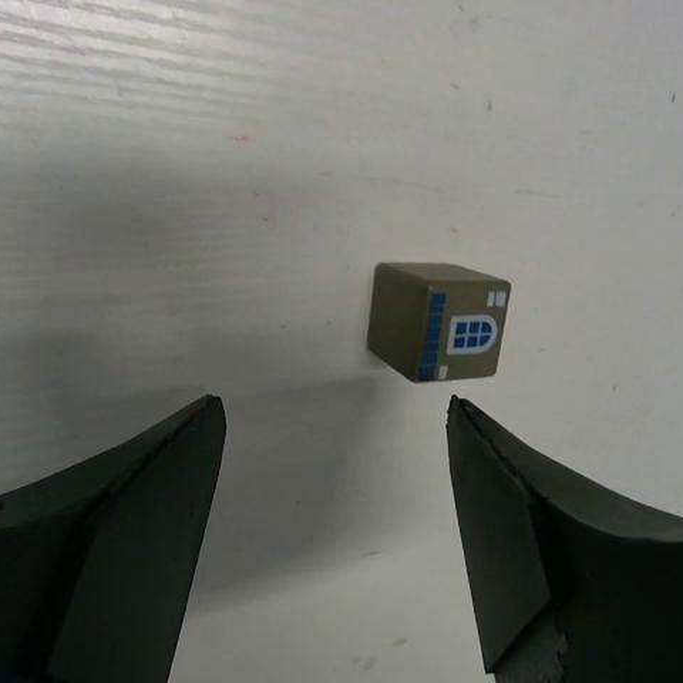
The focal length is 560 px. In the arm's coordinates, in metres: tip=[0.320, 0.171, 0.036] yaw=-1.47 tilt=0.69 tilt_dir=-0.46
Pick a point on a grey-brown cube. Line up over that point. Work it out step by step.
Grey-brown cube: at (438, 313)
Spot straight below the gripper: (306, 380)
Offset right in the image ≈ 0.029 m
Offset up in the image ≈ 0.025 m
Image right, in the arm's axes = (cos(yaw), sin(yaw)) = (cos(-1.47), sin(-1.47)) = (0.101, -0.995)
Image up, in the arm's axes = (-sin(yaw), cos(yaw)) = (0.995, 0.101)
Move = offset right · image right + offset up · image up = 0.029 · (0.101, -0.995) + 0.025 · (0.995, 0.101) = (0.028, -0.026) m
Goal = tip + move = (0.320, 0.171) + (0.028, -0.026) = (0.348, 0.145) m
Distance to move = √(0.028² + (-0.026)²) = 0.038 m
Lined up to begin with (within 0.02 m)? 0.038 ≥ 0.02, so no
